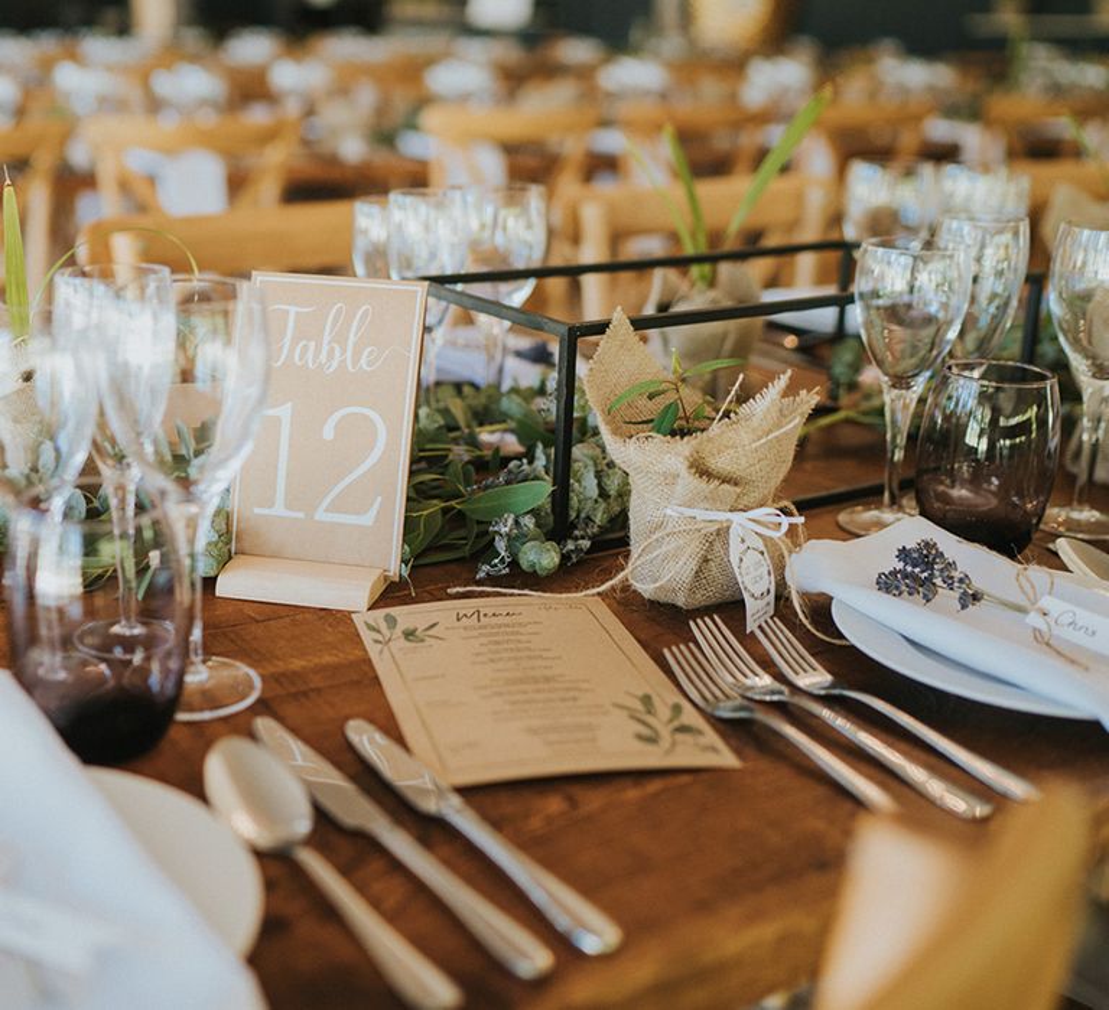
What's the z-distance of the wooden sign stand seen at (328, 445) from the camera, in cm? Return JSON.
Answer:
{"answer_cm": 111}
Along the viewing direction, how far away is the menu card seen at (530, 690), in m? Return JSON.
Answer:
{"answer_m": 0.99}
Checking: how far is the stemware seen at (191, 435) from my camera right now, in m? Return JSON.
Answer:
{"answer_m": 0.96}
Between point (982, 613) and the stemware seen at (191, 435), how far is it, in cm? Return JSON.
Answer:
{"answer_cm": 41}
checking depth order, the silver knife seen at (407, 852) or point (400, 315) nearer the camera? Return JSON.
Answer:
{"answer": "silver knife seen at (407, 852)"}
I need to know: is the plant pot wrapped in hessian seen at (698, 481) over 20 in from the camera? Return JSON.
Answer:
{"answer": true}
